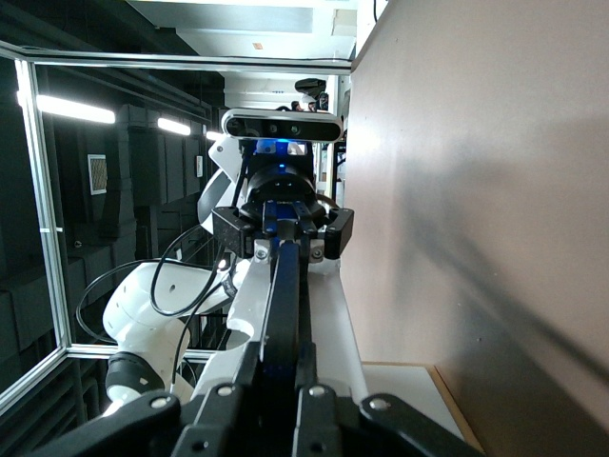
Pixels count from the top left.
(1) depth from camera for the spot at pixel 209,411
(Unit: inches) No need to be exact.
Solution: 4 in
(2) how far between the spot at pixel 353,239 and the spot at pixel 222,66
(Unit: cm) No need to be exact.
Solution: 76 cm
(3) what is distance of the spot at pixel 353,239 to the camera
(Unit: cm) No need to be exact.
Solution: 111 cm
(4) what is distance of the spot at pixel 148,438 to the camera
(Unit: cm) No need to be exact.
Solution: 10 cm
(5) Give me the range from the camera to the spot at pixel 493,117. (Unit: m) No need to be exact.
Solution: 0.30 m
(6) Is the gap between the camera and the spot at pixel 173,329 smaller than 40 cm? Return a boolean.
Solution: false
